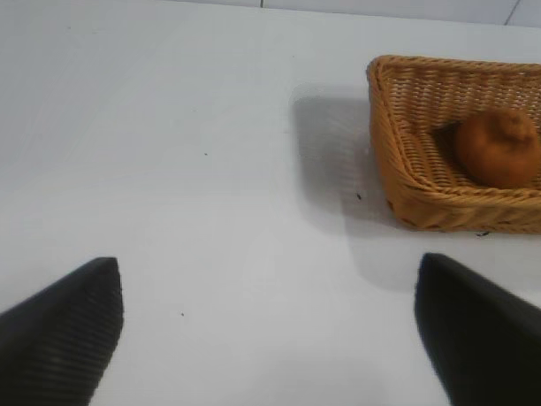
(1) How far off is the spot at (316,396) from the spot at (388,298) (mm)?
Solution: 112
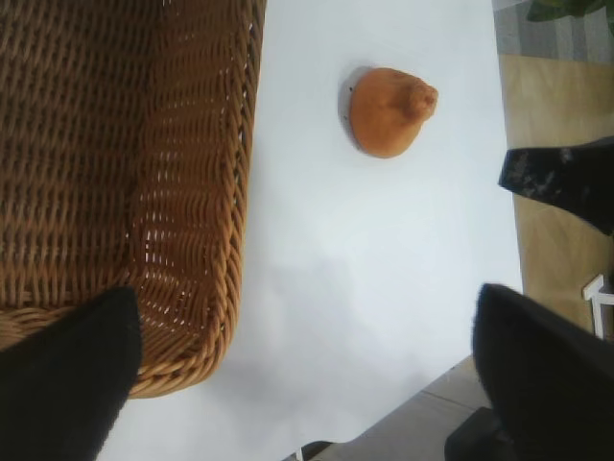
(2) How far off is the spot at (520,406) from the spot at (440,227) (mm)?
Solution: 504
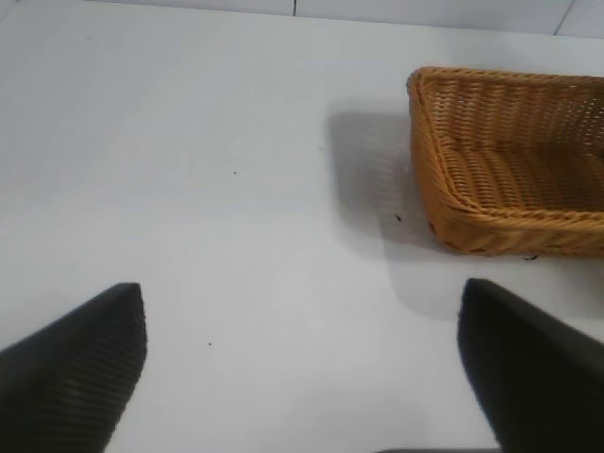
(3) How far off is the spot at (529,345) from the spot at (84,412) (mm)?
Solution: 85
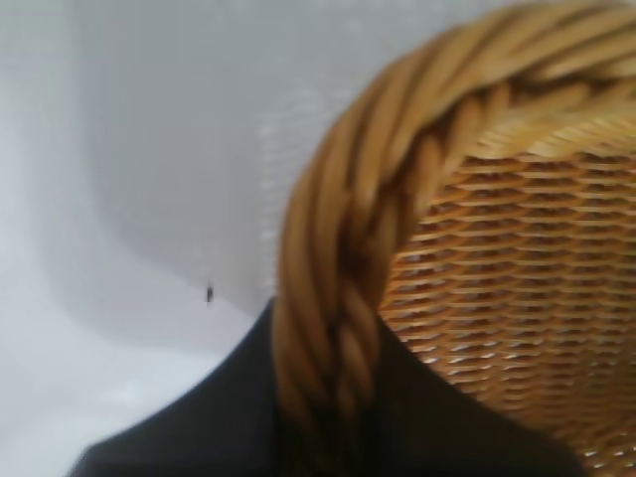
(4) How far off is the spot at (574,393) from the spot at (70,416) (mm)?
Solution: 206
